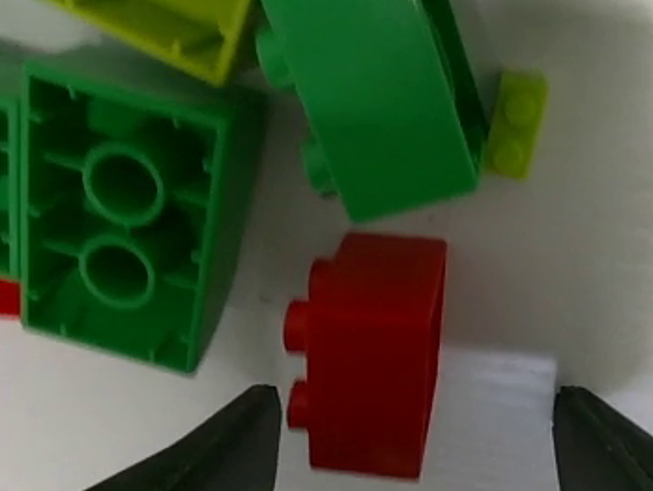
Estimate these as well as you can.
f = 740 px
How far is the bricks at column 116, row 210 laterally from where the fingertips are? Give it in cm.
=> 4.7 centimeters left
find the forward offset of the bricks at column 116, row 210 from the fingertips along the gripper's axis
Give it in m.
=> ~0.006 meters
